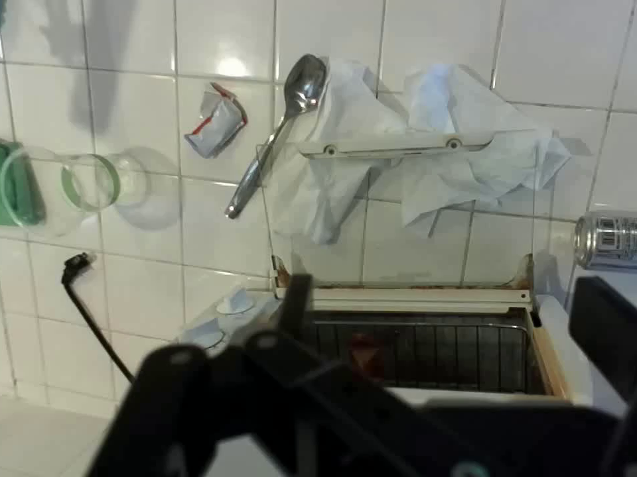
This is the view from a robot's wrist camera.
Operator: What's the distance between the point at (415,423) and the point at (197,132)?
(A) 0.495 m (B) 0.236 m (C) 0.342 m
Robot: A
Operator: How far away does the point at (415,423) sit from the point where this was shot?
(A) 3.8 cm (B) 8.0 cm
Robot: B
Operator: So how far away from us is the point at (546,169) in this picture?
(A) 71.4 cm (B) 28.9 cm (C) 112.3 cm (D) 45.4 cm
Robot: D
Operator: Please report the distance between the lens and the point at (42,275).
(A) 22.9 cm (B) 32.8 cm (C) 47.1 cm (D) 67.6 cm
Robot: D
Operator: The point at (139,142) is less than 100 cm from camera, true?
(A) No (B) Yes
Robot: B
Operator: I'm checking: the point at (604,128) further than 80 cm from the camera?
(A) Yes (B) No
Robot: B
